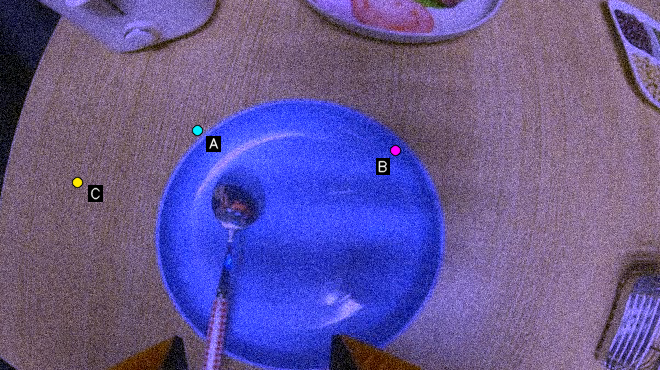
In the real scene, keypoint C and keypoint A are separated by 6 in, point to point.
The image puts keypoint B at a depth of 10 in.
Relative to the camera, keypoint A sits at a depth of 11 in.
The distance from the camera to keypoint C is 12 in.
